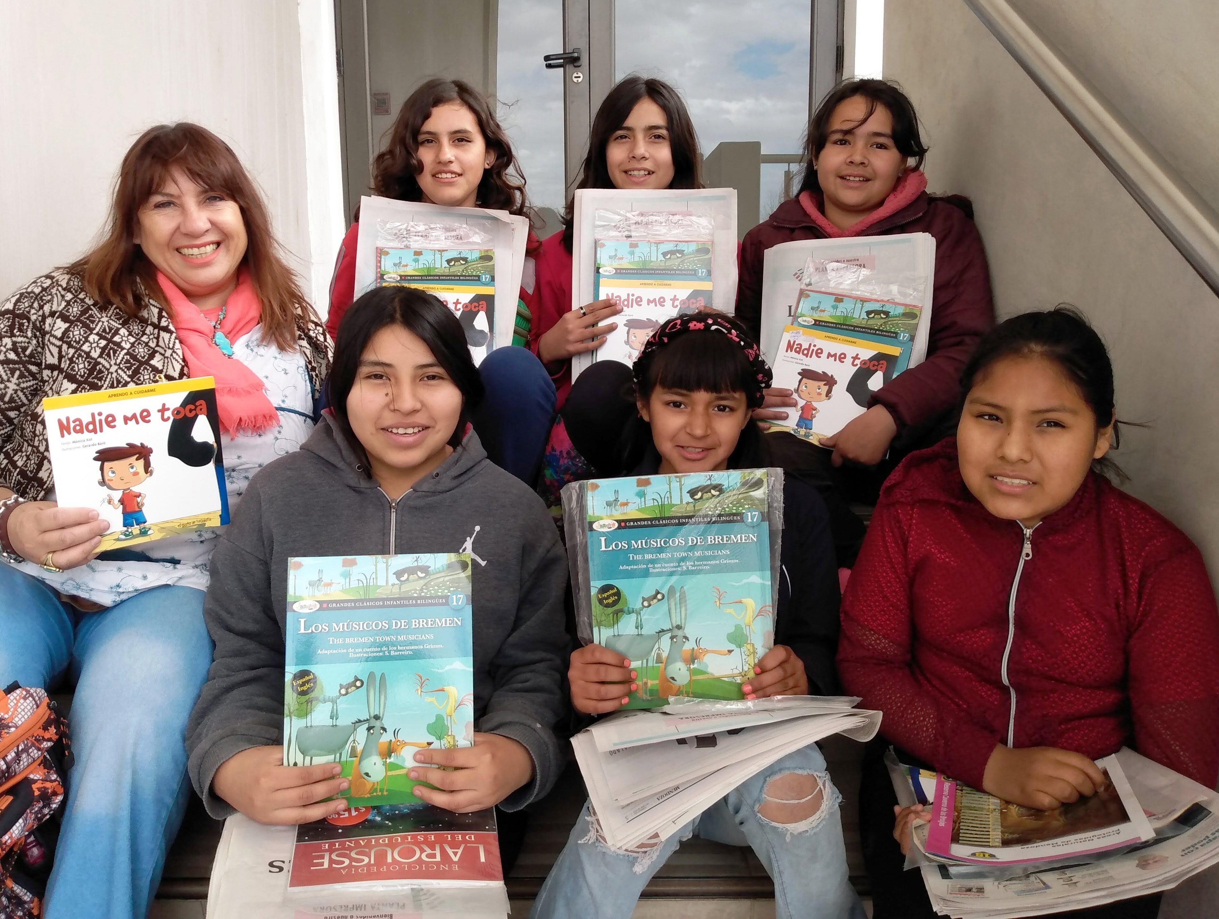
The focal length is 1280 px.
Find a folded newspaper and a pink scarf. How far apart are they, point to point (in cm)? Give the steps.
Folded newspaper: at (696, 755), depth ~ 131.1 cm
Pink scarf: at (213, 362), depth ~ 165.6 cm
Gap in the image plane ~ 73.9 cm
Depth gap = 165.6 - 131.1 = 34.5 cm
Distance = sqrt(gap in the image plane**2 + depth gap**2) = sqrt(73.9**2 + 34.5**2) = 81.6 cm
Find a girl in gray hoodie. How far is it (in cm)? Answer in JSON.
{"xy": [388, 507], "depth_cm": 153.3}
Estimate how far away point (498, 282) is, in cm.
196.5
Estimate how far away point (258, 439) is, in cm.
168.3
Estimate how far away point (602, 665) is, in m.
1.396
